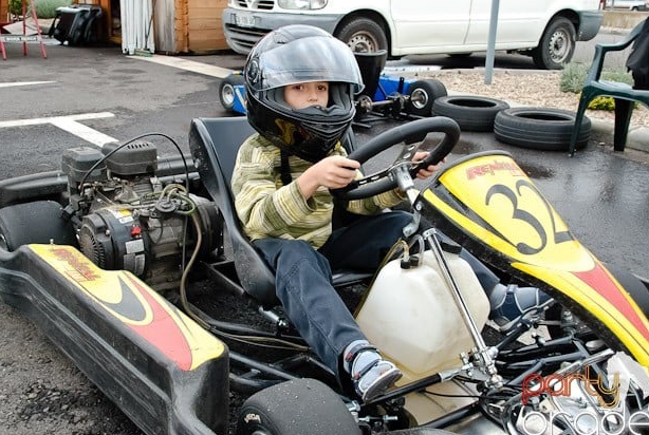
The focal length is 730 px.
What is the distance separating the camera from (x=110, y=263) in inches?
103

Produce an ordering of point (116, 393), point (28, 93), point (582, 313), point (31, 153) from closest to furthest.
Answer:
point (582, 313) → point (116, 393) → point (31, 153) → point (28, 93)

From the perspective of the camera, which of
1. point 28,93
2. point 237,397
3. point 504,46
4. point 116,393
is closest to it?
point 116,393

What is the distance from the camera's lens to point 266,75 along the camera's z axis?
93.1 inches

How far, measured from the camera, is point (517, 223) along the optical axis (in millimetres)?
1980

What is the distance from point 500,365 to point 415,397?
0.26 m

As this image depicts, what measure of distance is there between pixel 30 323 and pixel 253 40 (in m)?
6.00

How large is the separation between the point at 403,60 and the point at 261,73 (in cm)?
828

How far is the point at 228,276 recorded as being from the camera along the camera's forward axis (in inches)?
115

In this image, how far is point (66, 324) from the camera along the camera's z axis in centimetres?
231

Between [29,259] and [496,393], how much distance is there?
5.23ft

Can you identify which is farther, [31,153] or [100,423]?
[31,153]

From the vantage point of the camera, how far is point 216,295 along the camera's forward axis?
320 cm

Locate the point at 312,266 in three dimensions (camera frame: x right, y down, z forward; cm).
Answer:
(-4, 15, 218)

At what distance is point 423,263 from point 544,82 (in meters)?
7.03

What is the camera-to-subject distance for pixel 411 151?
2232 millimetres

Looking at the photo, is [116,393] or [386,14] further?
[386,14]

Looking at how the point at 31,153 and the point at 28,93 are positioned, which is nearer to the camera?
the point at 31,153

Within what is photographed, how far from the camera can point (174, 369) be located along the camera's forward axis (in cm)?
186

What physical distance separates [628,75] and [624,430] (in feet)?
22.9

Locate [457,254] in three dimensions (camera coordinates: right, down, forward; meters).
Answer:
(0.40, 0.11, 2.19)

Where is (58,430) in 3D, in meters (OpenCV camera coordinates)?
(-0.83, 0.67, 2.29)

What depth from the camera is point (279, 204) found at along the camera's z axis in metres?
2.24
